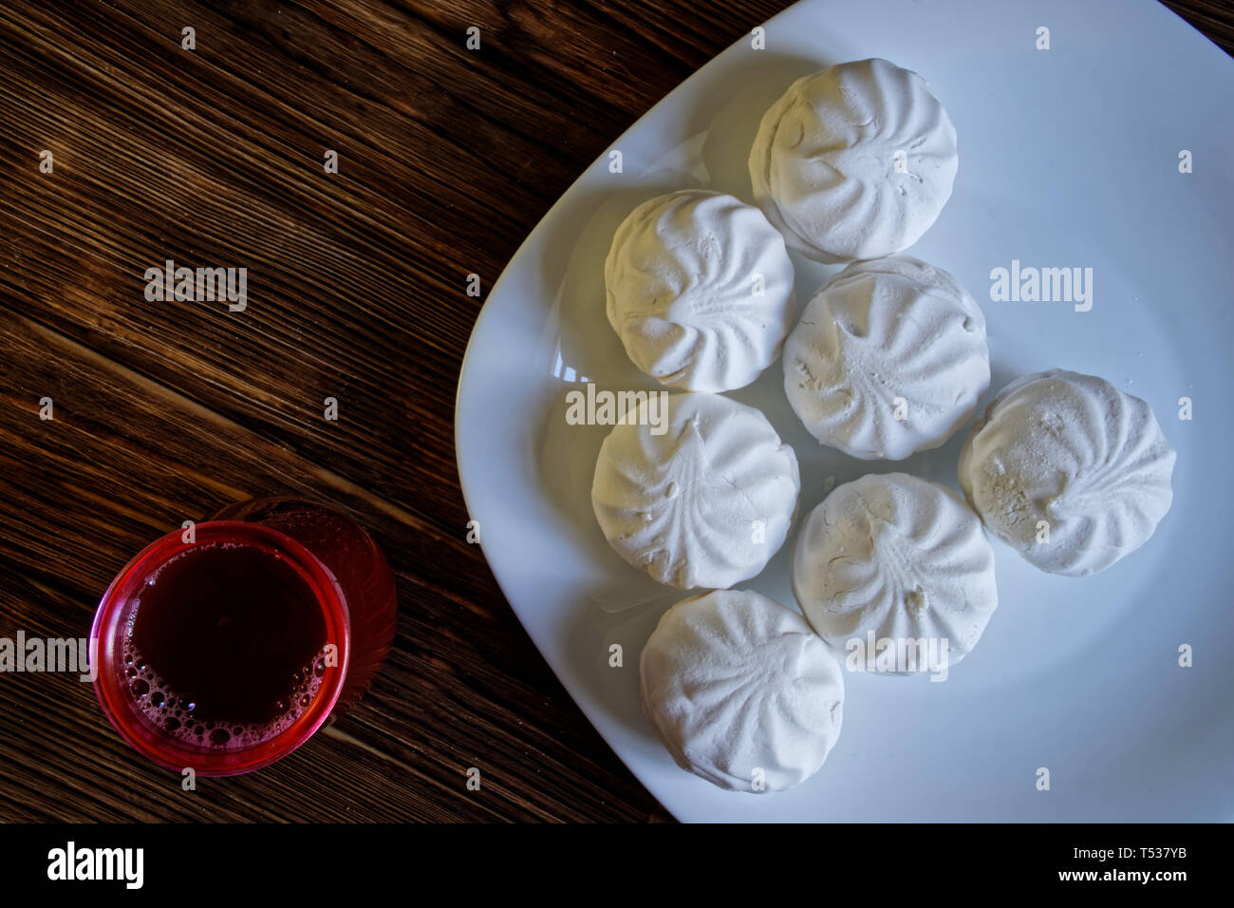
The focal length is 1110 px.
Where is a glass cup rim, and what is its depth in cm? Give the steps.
Pixel: (115, 632)
Endpoints: (118, 730), (322, 565)
Span in pixels = √((322 - 118)² + (730 - 565)²) = 262 px
Actual span ≈ 6.5 cm
Distance = focal length × actual span / span in pixels = 1110 × 6.5 / 262 = 27.5 cm
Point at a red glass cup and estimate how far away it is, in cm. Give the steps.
Pixel: (331, 590)
Endpoints: (106, 715), (381, 553)
Span in pixels = √((381 - 106)² + (715 - 553)²) = 319 px
Actual span ≈ 8.0 cm
Distance = focal length × actual span / span in pixels = 1110 × 8.0 / 319 = 27.8 cm
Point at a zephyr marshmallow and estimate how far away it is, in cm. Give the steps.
Pixel: (1069, 471)
Endpoints: (973, 424), (1163, 516)
Span in pixels = √((1163 - 973)² + (516 - 424)²) = 211 px
Actual span ≈ 5.7 cm
Distance = focal length × actual span / span in pixels = 1110 × 5.7 / 211 = 30.0 cm
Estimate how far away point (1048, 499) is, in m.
0.294
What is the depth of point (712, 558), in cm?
30.3
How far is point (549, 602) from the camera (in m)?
0.320
